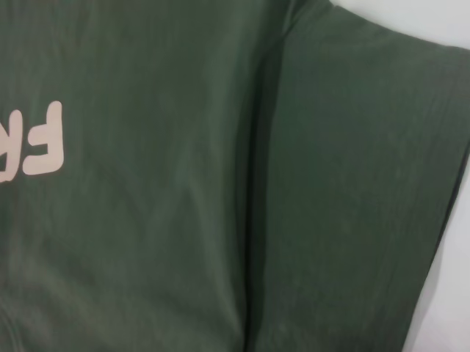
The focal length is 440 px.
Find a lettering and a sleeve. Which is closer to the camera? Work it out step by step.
Lettering: pixel (40, 143), depth ≈ 29.9 cm
Sleeve: pixel (360, 191), depth ≈ 21.4 cm
Depths: 21.4 < 29.9
Closer: sleeve
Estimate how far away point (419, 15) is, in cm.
21.8
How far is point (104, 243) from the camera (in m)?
0.265
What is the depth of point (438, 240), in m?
0.197
